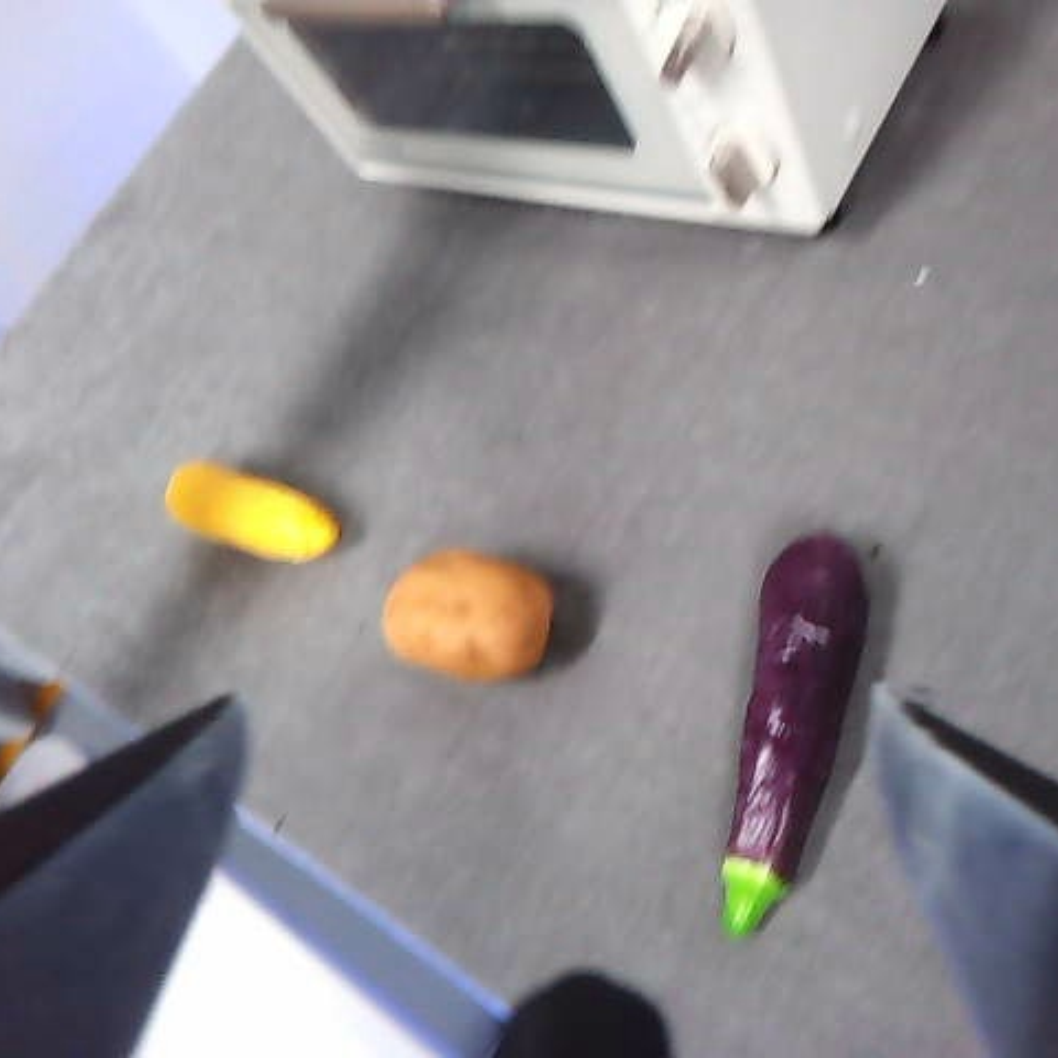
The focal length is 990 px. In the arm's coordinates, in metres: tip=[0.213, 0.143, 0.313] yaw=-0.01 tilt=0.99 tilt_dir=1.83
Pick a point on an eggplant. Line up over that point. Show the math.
Eggplant: at (814, 589)
Spot straight below the gripper: (861, 1005)
Gap right in the picture ≈ 0.008 m, ignoring height (the point only appears left of the landing spot because of the viewpoint)
Gap up in the picture ≈ 0.150 m
Picture right, in the arm's axes = (cos(yaw), sin(yaw)) = (cos(-0.01), sin(-0.01)) = (1.000, -0.010)
Picture up, in the arm's axes = (-sin(yaw), cos(yaw)) = (0.010, 1.000)
Move = gap right · picture right + gap up · picture up = 0.008 · (1.000, -0.010) + 0.150 · (0.010, 1.000) = (0.009, 0.150) m
Goal = tip + move = (0.213, 0.143) + (0.009, 0.150) = (0.222, 0.293) m
Distance to move = √(0.009² + 0.150²) = 0.150 m
Lined up already (within 0.02 m)? 0.150 ≥ 0.02, so no
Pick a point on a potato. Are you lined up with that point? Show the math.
Potato: at (468, 616)
Spot straight below the gripper: (861, 1005)
Gap right in the picture ≈ -0.148 m
Gap up in the picture ≈ 0.161 m
Picture right, in the arm's axes = (cos(yaw), sin(yaw)) = (cos(-0.01), sin(-0.01)) = (1.000, -0.010)
Picture up, in the arm's axes = (-sin(yaw), cos(yaw)) = (0.010, 1.000)
Move = gap right · picture right + gap up · picture up = -0.148 · (1.000, -0.010) + 0.161 · (0.010, 1.000) = (-0.146, 0.162) m
Goal = tip + move = (0.213, 0.143) + (-0.146, 0.162) = (0.067, 0.305) m
Distance to move = √((-0.146)² + 0.162²) = 0.218 m
Lined up (within 0.02 m)? 0.218 ≥ 0.02, so no
